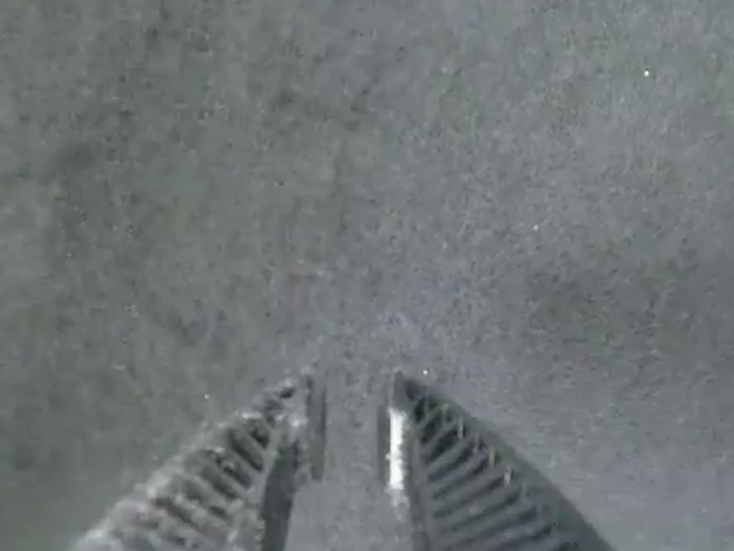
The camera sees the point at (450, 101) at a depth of 7.0 inches.
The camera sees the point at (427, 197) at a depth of 7.2 inches.
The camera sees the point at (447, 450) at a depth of 4.4 inches.
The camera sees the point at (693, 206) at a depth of 7.2 inches.
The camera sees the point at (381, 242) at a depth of 7.2 inches.
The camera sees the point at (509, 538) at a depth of 3.6 inches.
